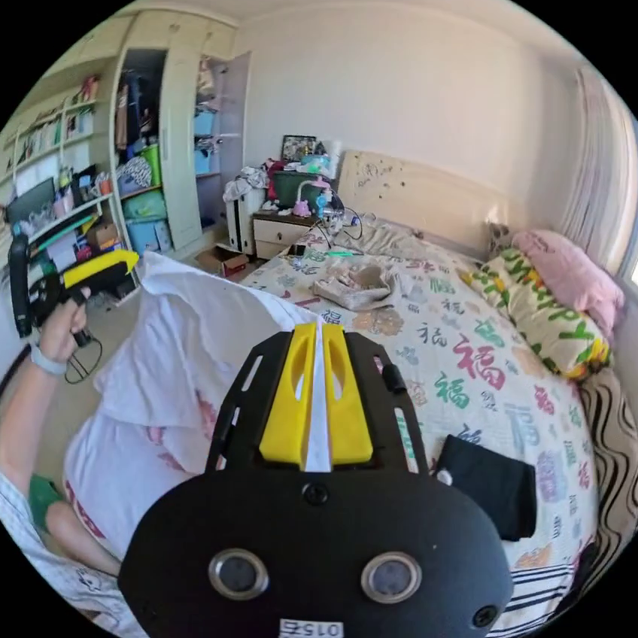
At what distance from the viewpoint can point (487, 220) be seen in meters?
1.207

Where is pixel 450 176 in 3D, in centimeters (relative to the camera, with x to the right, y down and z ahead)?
(94.4, -105.0, 117.2)

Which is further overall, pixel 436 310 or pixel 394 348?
pixel 436 310

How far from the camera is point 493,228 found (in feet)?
3.775

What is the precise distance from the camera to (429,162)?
1.198 meters

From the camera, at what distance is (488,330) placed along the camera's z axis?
653mm

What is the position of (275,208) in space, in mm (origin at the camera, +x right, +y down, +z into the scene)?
(-337, -871, 1524)

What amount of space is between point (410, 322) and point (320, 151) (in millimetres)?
1532

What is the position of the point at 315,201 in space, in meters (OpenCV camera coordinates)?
(-0.024, -0.825, 1.365)

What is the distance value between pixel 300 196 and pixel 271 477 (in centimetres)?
163.2

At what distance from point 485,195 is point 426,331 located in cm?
139.8

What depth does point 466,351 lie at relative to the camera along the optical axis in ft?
1.819

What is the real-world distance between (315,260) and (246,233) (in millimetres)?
957

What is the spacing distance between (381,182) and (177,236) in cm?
180.6

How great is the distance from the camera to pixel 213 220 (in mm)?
2198

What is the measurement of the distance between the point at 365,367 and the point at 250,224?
1.722 metres

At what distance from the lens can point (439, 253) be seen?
3.999ft

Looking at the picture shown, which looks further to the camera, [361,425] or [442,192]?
[442,192]

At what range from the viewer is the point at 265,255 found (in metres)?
1.610

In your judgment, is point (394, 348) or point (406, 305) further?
point (406, 305)

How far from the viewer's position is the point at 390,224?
1.500 meters

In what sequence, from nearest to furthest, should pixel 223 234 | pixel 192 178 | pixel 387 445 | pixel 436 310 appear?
pixel 387 445 → pixel 436 310 → pixel 192 178 → pixel 223 234

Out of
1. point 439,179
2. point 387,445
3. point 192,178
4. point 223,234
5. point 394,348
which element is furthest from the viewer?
point 223,234
